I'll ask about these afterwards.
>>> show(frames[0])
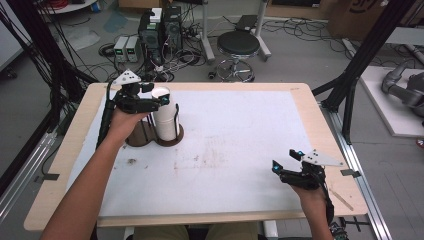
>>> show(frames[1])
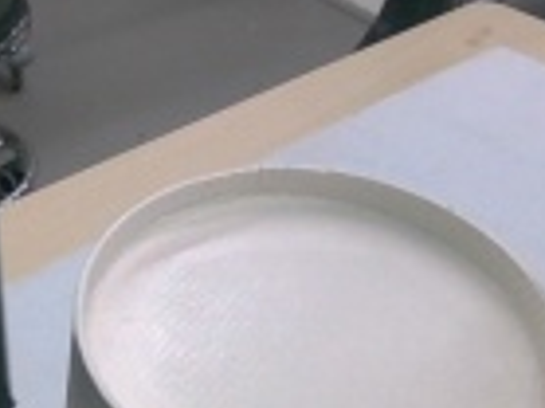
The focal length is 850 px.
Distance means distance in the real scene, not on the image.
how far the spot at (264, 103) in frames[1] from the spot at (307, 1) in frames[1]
171.4 centimetres
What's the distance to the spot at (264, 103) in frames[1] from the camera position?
57.6 centimetres
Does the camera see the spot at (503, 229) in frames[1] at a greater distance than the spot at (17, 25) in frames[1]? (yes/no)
No
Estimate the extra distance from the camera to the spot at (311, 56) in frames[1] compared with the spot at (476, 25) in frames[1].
127.7 centimetres
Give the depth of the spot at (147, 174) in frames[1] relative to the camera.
48.5 centimetres
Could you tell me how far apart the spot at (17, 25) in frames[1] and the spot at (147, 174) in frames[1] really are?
69.0 centimetres
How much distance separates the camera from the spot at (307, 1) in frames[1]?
222.8 centimetres
